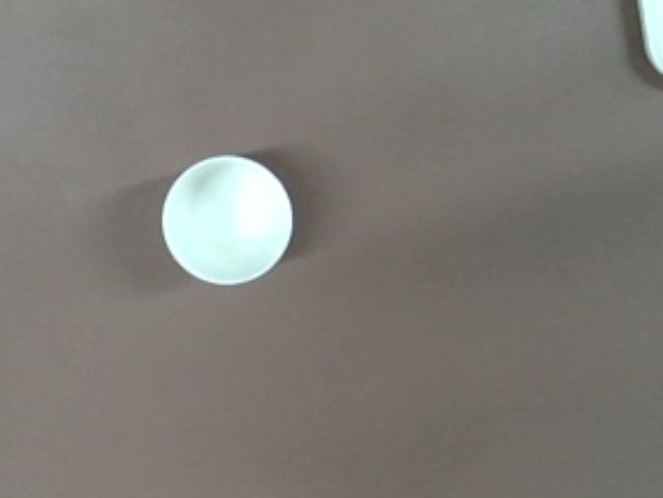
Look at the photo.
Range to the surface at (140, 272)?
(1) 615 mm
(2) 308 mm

1

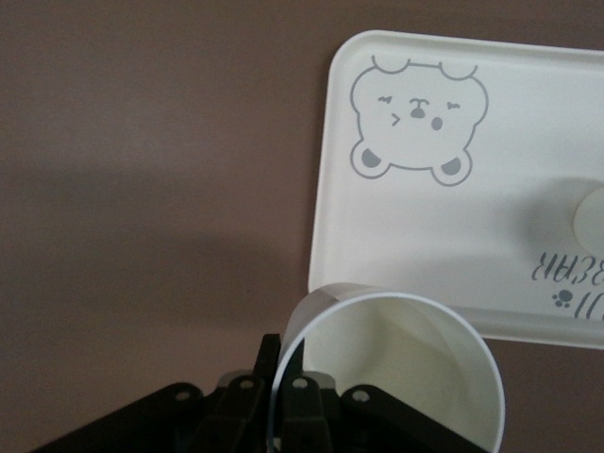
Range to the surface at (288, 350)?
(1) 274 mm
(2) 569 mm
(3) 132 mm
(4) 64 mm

3

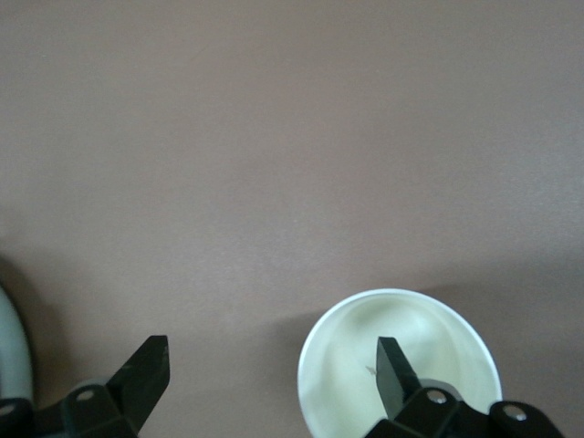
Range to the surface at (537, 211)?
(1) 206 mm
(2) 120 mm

1

